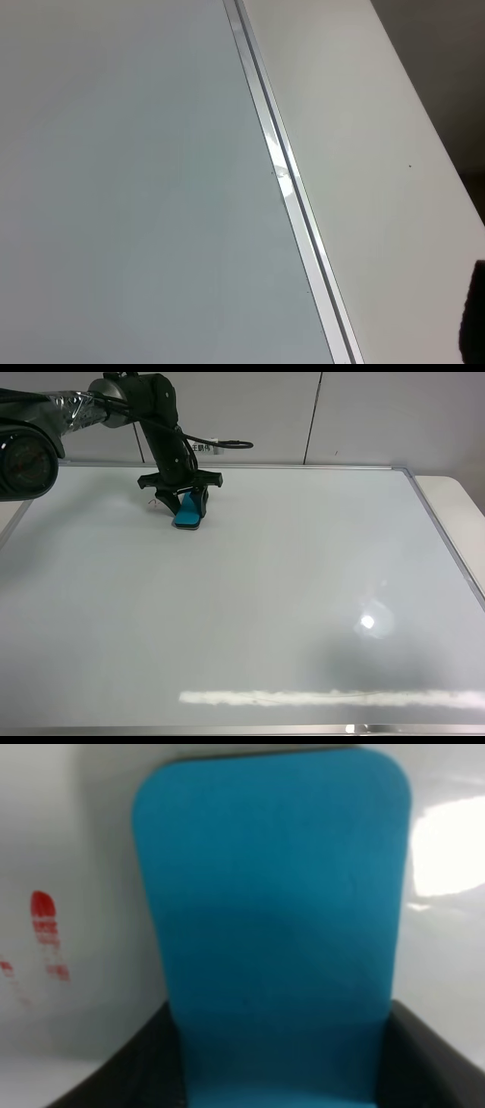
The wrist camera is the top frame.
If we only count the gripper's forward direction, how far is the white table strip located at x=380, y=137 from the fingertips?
337 mm
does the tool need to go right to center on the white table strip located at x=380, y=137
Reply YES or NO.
YES
